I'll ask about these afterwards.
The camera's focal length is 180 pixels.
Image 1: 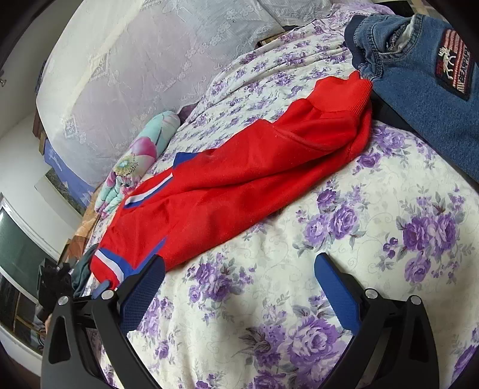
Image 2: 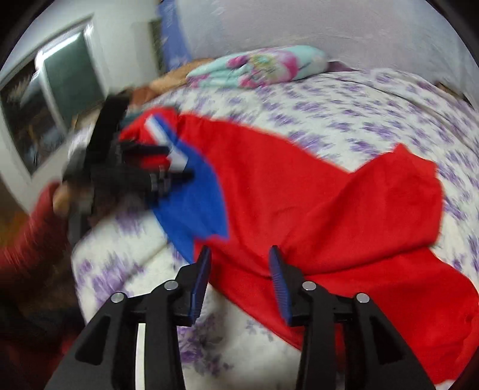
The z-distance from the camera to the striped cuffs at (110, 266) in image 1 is 278 millimeters.
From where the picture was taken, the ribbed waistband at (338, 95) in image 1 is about 135 millimeters away.
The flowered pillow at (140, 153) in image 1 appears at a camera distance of 541 millimeters.
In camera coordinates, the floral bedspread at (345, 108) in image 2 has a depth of 320 millimeters.
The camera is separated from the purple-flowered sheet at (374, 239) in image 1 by 85 millimeters.
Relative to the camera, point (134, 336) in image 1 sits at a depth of 133 millimeters.
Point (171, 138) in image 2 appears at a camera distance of 281 millimeters.
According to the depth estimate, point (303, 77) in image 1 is 316 millimeters from the camera.
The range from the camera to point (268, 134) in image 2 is 225 millimeters.
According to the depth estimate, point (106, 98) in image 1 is 633 millimeters from the camera.
